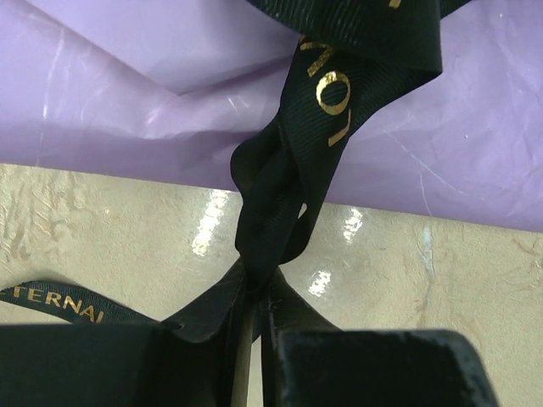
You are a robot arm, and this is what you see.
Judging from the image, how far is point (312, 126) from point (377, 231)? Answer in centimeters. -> 9.4
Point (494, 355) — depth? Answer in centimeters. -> 17.4
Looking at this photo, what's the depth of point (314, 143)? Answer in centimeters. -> 8.1
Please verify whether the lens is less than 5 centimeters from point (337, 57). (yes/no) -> no
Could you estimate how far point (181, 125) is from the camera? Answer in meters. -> 0.105
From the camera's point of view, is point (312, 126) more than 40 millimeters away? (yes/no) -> yes
